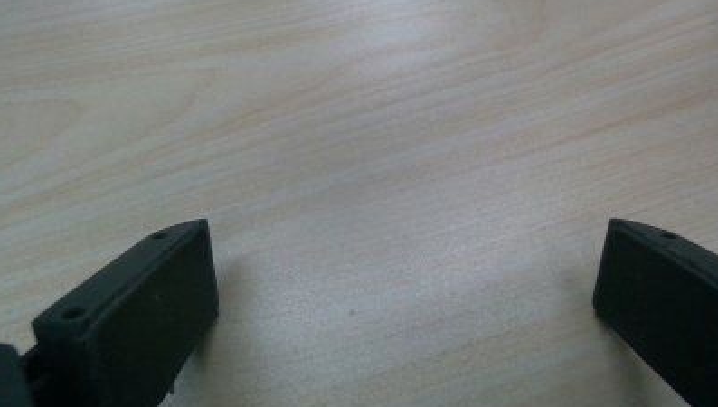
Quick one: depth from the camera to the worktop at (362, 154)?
The camera is 140 mm from the worktop at (362, 154).
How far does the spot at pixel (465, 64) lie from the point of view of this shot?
That's 161 mm.
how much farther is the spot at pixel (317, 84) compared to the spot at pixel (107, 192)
by 21 mm
